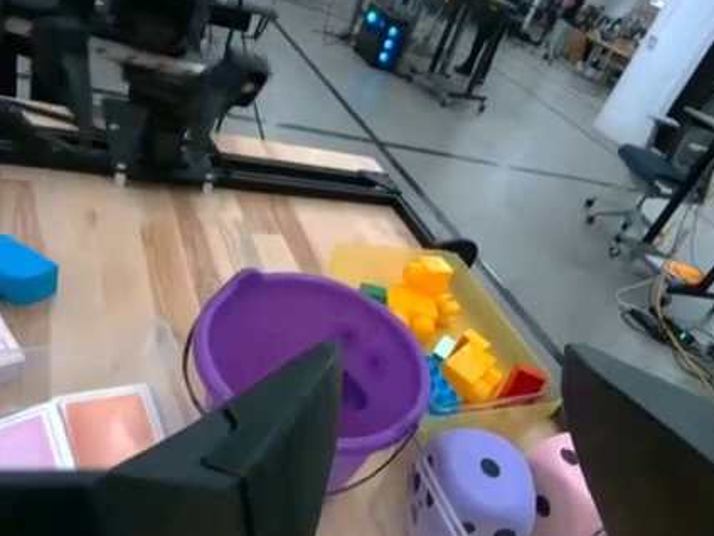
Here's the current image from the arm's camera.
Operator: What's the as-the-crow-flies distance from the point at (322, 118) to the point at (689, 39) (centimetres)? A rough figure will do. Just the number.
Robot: 375
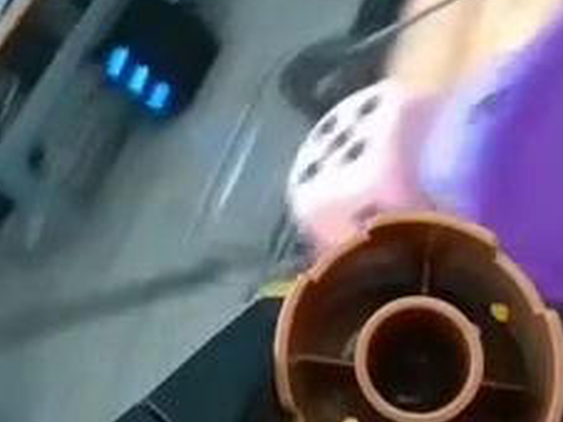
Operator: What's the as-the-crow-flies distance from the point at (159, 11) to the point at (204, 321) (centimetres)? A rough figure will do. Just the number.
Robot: 179
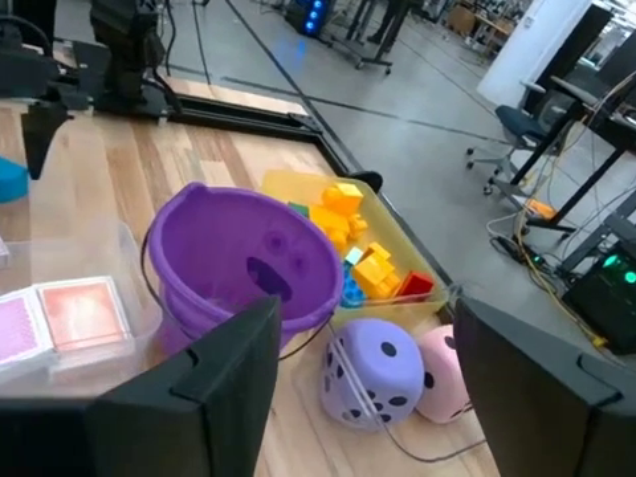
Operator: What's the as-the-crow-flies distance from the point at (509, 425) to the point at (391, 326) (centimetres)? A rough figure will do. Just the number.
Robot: 37
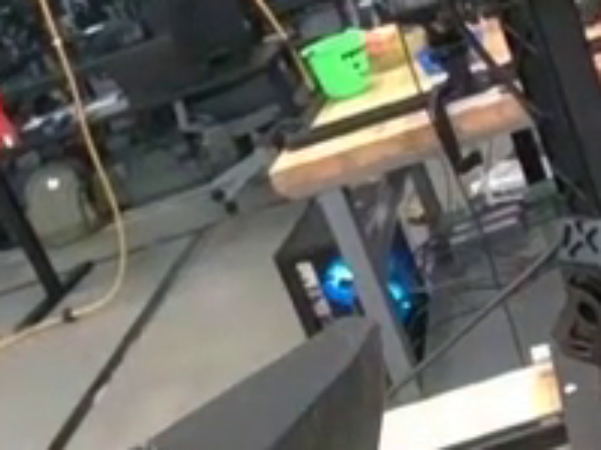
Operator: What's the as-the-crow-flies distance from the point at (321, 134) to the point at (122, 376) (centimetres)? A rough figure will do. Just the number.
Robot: 180
